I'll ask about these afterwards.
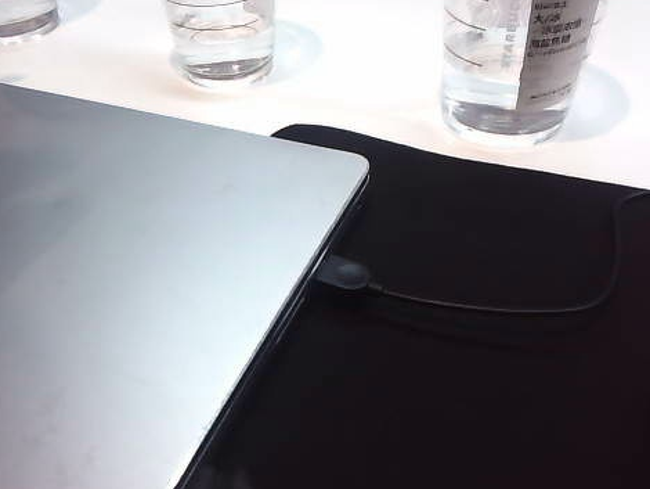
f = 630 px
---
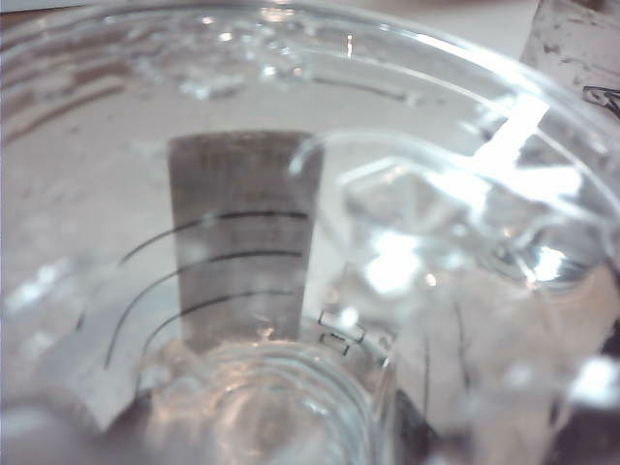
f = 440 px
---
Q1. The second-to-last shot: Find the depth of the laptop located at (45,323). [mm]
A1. 215 millimetres

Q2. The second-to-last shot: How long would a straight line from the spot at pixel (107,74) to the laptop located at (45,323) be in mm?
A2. 241 millimetres

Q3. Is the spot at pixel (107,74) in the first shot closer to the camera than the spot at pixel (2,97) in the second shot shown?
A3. No

